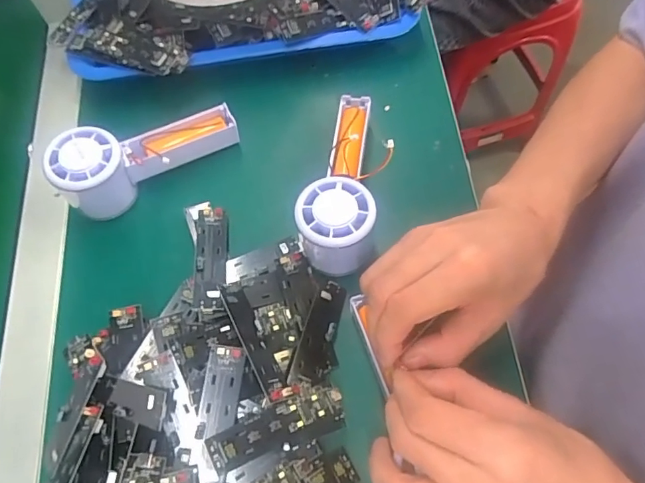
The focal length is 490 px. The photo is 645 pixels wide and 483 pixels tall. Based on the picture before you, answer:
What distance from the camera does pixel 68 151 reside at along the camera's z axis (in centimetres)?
37.4

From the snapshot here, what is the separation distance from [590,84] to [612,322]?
0.188 meters

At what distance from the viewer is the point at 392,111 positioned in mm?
446

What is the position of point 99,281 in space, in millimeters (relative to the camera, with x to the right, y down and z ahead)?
(-182, 33, 397)

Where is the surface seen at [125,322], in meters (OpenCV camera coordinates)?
(-0.143, 0.059, 0.353)

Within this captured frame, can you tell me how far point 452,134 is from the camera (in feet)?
1.419

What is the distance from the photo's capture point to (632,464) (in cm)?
35.3

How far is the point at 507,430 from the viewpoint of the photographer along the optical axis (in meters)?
0.235

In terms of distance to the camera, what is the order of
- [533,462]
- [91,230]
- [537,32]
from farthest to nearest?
[537,32] > [91,230] > [533,462]

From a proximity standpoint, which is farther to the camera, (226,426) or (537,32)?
(537,32)

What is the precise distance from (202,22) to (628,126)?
364 mm

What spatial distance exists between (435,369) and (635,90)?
261 mm

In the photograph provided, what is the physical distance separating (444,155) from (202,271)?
0.227 m

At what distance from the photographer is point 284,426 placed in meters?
0.317

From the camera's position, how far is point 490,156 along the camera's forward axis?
128.8 centimetres

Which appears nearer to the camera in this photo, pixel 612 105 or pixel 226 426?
pixel 226 426

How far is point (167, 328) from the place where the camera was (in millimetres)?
337

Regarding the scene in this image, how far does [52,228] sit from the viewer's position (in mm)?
398

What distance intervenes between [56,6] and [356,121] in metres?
0.345

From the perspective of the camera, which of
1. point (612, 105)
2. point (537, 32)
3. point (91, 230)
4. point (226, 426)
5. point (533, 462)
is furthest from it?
point (537, 32)

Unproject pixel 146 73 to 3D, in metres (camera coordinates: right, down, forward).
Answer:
(-0.159, -0.152, 0.438)

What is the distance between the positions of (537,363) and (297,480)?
0.211 m

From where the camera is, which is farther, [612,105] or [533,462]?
[612,105]
